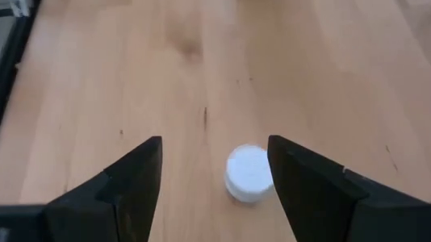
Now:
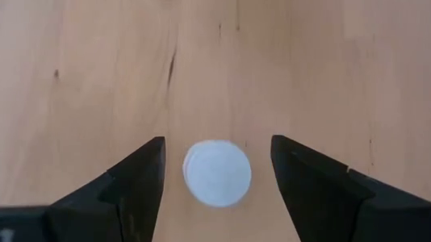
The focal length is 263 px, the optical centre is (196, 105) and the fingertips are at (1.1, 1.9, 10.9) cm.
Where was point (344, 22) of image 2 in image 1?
[334, 61]
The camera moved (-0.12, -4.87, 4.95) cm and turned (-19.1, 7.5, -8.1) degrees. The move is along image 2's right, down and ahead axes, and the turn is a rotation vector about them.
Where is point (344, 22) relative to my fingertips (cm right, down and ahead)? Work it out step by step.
Match in image 1: (334, 61)
Lens distortion: small
With the camera's turn undone = (334, 61) rotated by (19.1, -7.5, 8.1) degrees = (315, -12)
Parallax in y = -12 − 22 = -34 px
Pixels from centre = -12 − 105 = -117 px
Depth = (focal length × move down − pixels from centre × move ahead) / parallax = (263 × (-4.87) − (-117) × 4.95) / (-34) = (-1280.81 − (-579.15)) / (-34) = -701.66 / (-34) = 20.6 cm
Right of the camera = (x − centre x) × depth / focal length = (344 − 196) × 20.6 / 263 = 11.6 cm
Down from the camera = (y − centre y) × depth / focal length = (22 − 105) × 20.6 / 263 = -6.5 cm
Offset = (right, down, depth) − fingertips = (11.6, -6.5, 20.6) − (1.1, 1.9, 10.9) = (10.5, -8.4, 9.7) cm
Between the fingers? no
